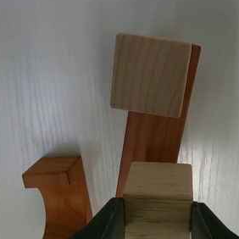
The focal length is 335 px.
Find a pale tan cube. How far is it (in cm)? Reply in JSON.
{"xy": [157, 200], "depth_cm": 14.1}
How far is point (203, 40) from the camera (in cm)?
19.7
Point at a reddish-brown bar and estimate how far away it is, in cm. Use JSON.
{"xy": [159, 136], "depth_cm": 17.3}
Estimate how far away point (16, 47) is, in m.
0.205
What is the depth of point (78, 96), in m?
0.213
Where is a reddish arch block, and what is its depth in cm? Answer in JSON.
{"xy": [60, 196], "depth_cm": 22.6}
